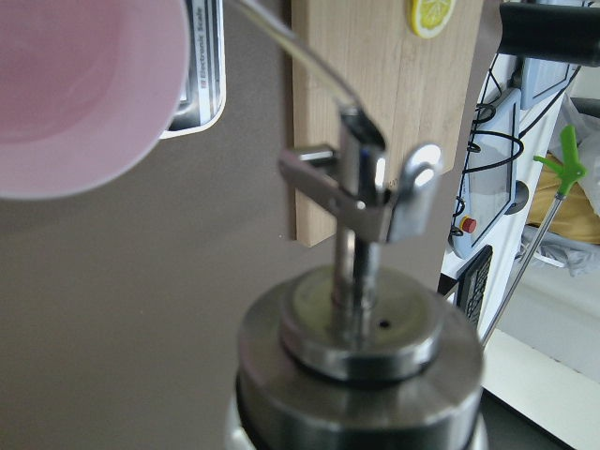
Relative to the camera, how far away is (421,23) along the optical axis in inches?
14.02

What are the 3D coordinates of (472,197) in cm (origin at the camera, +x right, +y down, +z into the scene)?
(32.4, -5.0, 82.4)

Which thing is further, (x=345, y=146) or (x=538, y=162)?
(x=538, y=162)

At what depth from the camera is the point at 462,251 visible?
0.885 metres

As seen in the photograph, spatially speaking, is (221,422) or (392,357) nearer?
(392,357)

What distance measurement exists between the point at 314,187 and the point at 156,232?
174 mm

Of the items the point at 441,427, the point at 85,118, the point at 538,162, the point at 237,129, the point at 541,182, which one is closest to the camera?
the point at 441,427

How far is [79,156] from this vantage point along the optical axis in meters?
0.128

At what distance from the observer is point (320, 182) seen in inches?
5.58

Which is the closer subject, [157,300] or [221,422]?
[157,300]

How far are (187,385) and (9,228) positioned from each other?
0.200 m

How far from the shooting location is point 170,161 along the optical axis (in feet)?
0.896

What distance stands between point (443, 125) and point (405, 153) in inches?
2.63

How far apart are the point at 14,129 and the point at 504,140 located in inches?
33.54

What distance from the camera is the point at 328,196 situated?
13.9 centimetres

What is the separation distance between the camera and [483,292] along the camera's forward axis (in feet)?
3.729

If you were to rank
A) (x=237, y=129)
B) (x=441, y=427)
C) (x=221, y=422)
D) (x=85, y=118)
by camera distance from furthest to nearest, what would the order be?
(x=221, y=422) > (x=237, y=129) > (x=85, y=118) > (x=441, y=427)

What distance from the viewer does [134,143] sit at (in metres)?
0.128

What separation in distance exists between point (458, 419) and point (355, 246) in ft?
0.189

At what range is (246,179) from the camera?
1.054 ft

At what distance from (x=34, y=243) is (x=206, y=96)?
0.408 feet

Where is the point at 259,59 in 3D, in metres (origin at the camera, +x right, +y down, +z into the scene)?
(-0.028, -0.110, 0.290)

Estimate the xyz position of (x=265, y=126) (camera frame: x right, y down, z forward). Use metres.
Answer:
(-0.026, -0.071, 0.316)
